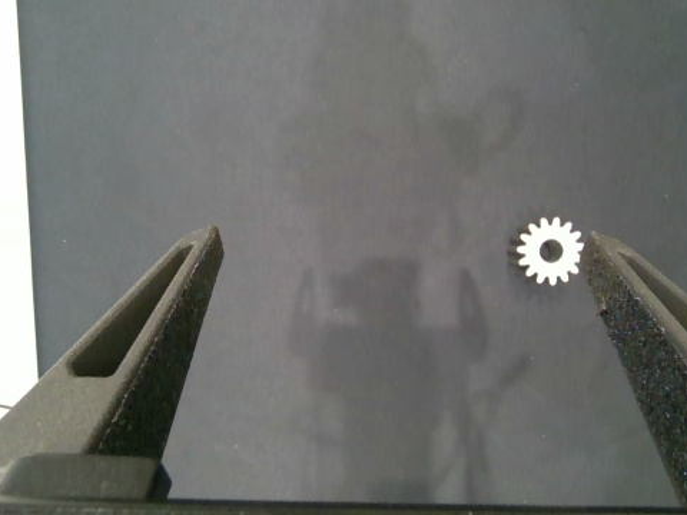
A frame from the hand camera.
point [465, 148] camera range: 31.5 cm
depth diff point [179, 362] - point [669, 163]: -20.6 cm
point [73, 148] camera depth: 33.9 cm
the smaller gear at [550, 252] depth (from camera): 30.0 cm
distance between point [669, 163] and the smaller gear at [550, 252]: 10.4 cm
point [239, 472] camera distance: 33.1 cm
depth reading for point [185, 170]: 33.2 cm
